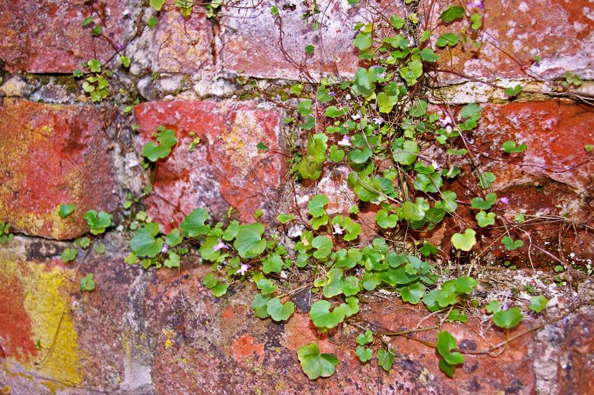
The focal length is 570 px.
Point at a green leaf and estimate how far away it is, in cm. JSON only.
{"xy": [316, 362], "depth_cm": 39.5}
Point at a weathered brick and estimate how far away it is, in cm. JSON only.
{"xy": [214, 158], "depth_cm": 44.8}
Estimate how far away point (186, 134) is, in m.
0.451
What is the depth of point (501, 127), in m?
0.403
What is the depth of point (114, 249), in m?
0.481
